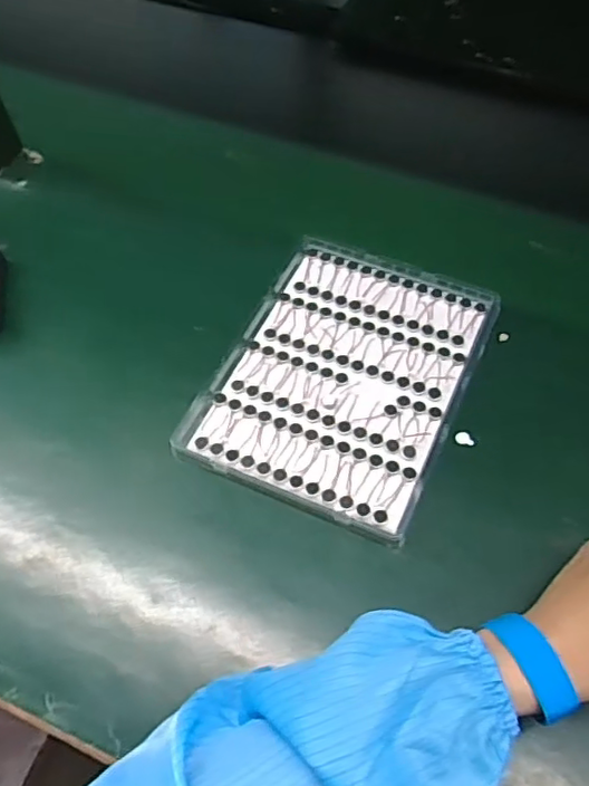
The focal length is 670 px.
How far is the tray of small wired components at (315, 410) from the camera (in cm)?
48.8
